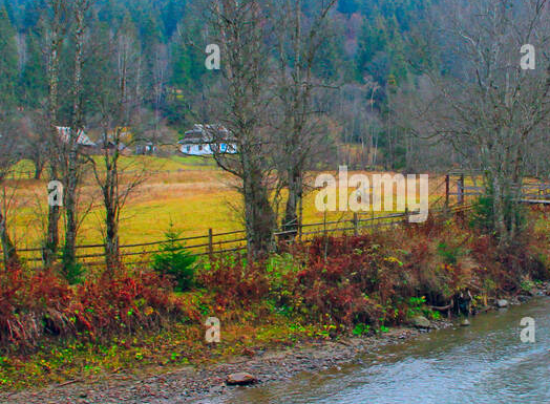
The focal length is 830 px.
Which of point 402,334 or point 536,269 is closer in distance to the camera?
point 402,334

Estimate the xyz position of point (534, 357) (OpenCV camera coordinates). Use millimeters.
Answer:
(5786, 3460, 17809)

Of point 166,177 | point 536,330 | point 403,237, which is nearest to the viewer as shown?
point 536,330

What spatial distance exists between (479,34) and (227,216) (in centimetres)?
1200

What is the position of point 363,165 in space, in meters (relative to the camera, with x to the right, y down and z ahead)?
(7.43, -3.03, 68.53)

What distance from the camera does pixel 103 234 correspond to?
87.4 ft

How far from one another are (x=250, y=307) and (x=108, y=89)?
729cm

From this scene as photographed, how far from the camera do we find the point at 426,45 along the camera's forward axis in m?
59.1

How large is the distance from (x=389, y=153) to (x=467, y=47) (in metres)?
39.1

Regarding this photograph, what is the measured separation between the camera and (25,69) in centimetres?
6820

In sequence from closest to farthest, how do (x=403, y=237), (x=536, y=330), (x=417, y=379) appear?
(x=417, y=379)
(x=536, y=330)
(x=403, y=237)

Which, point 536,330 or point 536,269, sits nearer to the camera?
point 536,330

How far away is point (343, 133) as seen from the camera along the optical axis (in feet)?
238

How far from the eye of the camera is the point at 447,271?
23643 millimetres

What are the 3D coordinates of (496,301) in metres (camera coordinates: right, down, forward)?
(6.59, 2.96, 23.92)

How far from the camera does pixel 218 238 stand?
24377mm

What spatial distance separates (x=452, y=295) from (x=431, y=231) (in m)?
3.27

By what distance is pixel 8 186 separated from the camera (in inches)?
1343

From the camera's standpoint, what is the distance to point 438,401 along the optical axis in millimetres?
15330

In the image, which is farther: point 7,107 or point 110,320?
point 7,107

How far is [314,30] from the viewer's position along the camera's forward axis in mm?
24829

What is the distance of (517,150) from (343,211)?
264 inches

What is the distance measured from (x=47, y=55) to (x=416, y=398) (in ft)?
43.1
